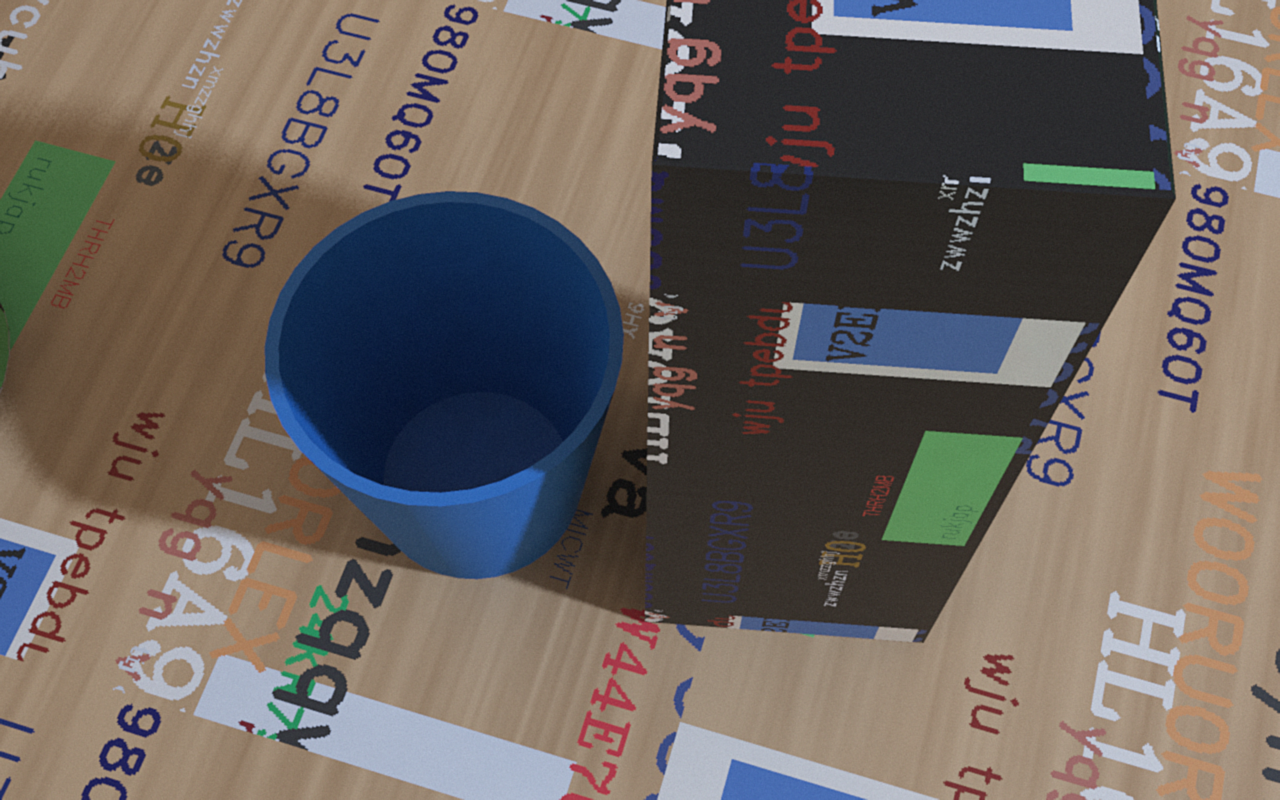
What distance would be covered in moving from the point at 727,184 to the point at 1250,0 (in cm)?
33.0

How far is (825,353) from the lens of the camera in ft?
0.796

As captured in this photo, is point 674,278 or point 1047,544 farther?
point 1047,544

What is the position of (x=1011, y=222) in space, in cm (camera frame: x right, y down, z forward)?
(5.1, -2.4, 20.5)

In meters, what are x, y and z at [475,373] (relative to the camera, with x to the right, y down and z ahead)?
(-0.043, -0.007, 0.392)

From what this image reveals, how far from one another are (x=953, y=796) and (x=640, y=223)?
177 millimetres

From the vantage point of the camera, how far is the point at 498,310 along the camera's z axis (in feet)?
1.212

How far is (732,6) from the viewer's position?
0.211 meters

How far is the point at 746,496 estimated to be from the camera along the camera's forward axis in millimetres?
298

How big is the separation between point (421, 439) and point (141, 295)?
93 mm

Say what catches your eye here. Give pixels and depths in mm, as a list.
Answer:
- box (877, 286): 223 mm

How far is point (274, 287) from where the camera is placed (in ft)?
1.371

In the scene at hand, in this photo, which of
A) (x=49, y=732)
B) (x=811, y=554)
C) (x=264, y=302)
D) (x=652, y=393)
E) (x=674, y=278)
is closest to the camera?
(x=674, y=278)

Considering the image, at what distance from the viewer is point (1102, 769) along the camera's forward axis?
0.359 meters

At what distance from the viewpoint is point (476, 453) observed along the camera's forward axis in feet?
1.283

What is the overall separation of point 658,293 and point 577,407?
0.143 metres

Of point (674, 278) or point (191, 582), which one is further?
point (191, 582)

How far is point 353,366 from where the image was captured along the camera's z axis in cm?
36.2
